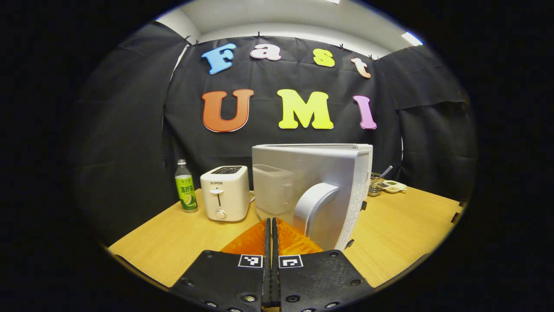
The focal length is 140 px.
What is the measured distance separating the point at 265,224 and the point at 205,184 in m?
0.26

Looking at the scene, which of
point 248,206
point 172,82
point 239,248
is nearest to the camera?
point 239,248

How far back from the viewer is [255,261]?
0.202 ft

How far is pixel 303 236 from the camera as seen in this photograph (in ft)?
0.33

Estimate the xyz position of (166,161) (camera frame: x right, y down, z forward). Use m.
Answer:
(-0.628, 0.024, 0.619)

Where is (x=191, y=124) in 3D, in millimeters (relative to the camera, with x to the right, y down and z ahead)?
(-467, -212, 648)

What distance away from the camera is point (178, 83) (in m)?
0.61

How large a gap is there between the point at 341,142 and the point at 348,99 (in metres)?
0.35

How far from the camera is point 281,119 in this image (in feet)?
2.37

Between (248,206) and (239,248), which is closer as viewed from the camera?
(239,248)

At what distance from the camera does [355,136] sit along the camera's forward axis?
755 mm

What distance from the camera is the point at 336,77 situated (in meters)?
0.75

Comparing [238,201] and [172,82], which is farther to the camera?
[172,82]

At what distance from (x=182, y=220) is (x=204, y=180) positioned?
17.4 cm

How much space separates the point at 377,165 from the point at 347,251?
838 millimetres

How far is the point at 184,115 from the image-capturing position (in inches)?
25.05

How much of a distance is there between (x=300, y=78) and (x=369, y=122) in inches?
22.34

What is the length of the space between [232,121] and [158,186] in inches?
23.50

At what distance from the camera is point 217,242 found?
240 mm

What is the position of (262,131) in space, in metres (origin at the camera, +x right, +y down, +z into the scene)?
(-0.064, -0.156, 0.711)

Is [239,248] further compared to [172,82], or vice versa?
[172,82]

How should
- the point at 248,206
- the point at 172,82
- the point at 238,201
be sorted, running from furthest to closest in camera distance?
1. the point at 172,82
2. the point at 248,206
3. the point at 238,201

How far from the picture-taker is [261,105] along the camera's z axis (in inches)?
27.84
